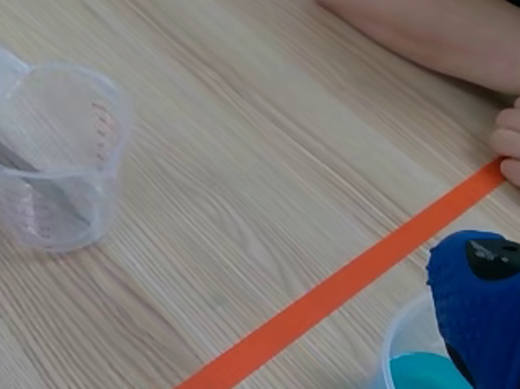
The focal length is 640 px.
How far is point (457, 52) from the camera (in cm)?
53.4
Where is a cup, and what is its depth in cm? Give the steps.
Pixel: (63, 117)
Opposite edges: (17, 236), (51, 63)
Apparent size = sqrt((51 - 17)^2 + (236 - 63)^2) = 176 px
Real size: about 10.6 cm
Distance = focal length * real size / apparent size = 640 * 10.6 / 176 = 38.5 cm
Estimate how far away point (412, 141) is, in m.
0.514
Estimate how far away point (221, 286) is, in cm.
40.5
